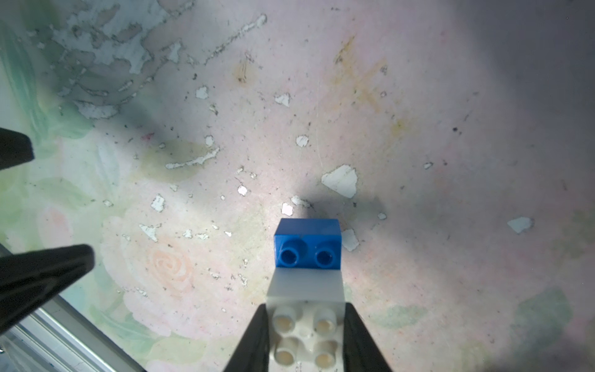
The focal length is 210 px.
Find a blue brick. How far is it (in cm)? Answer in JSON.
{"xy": [306, 238], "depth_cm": 9.6}
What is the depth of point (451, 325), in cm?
13.9
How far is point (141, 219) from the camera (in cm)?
15.4
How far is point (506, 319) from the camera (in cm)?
13.2
